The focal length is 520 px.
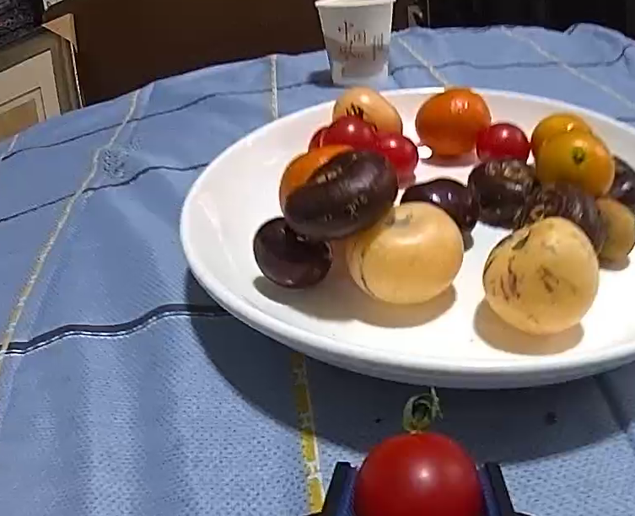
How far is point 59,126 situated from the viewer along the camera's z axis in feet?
1.78

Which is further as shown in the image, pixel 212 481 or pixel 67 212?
pixel 67 212

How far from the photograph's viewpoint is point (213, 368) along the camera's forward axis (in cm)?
19.9

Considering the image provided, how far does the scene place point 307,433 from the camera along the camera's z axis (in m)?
0.17

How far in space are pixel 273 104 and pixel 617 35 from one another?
456mm

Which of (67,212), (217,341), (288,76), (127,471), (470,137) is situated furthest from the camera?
(288,76)

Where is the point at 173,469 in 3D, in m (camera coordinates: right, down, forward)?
(-0.052, 0.069, 0.163)

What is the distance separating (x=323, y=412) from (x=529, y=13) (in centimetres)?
132.6

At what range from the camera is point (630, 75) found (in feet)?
1.50

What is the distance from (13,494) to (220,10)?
4.013 ft

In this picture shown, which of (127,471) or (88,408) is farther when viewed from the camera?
(88,408)

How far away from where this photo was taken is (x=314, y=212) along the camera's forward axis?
17.9 centimetres

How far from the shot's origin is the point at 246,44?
1.21m

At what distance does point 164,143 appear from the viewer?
1.363 ft

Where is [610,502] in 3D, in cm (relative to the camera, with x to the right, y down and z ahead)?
(8.9, 7.3, 12.7)

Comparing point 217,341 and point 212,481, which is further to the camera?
point 217,341

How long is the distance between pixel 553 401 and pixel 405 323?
0.203 feet

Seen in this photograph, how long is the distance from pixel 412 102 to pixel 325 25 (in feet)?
0.56

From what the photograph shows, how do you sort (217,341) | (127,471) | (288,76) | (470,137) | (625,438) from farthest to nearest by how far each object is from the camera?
(288,76)
(470,137)
(217,341)
(127,471)
(625,438)

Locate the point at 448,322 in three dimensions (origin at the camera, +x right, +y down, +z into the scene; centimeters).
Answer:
(4.9, 2.4, 18.9)

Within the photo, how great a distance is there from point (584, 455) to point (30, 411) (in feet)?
0.72

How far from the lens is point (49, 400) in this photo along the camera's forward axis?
0.20 metres

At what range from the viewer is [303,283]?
20.4cm
